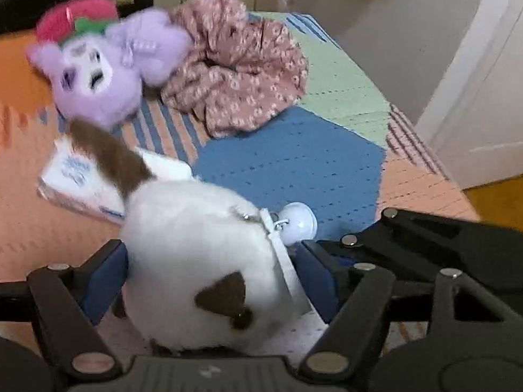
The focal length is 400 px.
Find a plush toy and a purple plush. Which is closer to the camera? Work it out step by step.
Plush toy: at (210, 279), depth ≈ 13.4 cm
Purple plush: at (97, 76), depth ≈ 24.3 cm
Compare the depths: 13.4 < 24.3
Answer: plush toy
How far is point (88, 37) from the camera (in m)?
0.262
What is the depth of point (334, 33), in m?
1.000
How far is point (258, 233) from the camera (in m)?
0.140
